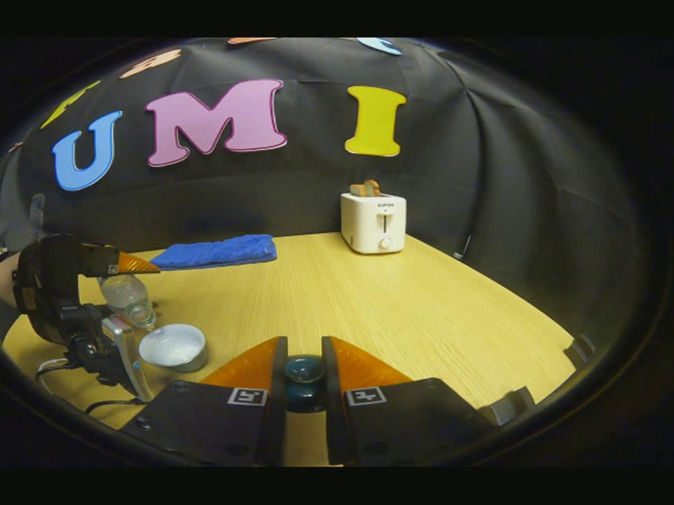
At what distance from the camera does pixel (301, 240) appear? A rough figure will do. 68 centimetres
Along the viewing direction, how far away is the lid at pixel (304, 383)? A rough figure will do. 9 centimetres
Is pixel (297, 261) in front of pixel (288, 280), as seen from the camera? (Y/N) N
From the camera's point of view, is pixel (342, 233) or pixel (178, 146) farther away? pixel (342, 233)
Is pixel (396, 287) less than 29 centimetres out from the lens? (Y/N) N
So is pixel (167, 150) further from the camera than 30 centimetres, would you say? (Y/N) Y
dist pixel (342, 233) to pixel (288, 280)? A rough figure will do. 30 centimetres
